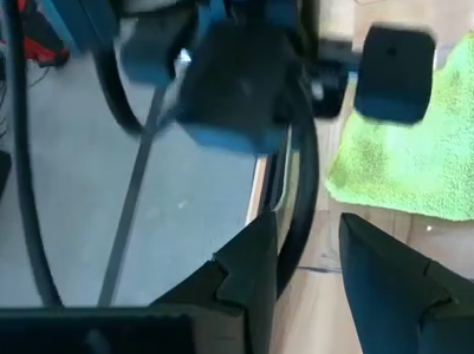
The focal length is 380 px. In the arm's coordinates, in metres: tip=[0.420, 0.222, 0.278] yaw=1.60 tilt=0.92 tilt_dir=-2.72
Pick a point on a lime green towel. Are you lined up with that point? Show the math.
Lime green towel: at (414, 169)
Going straight down, the gripper lands at: (432, 312)
Error right in the image ≈ 0.010 m (as if seen from straight overhead; perspective puts the point's pixel left of the landing spot)
Error up in the image ≈ 0.115 m
Image right, in the arm's axes = (cos(yaw), sin(yaw)) = (cos(1.60), sin(1.60)) = (-0.029, 1.000)
Image up, in the arm's axes = (-sin(yaw), cos(yaw)) = (-1.000, -0.029)
Move = error right × image right + error up × image up = 0.010 × (-0.029, 1.000) + 0.115 × (-1.000, -0.029) = (-0.115, 0.007) m
Target = tip + move = (0.420, 0.222) + (-0.115, 0.007) = (0.305, 0.229) m
Length of the move = √((-0.115)² + 0.007²) = 0.115 m
Lined up (within 0.02 m)? 0.115 ≥ 0.02, so no
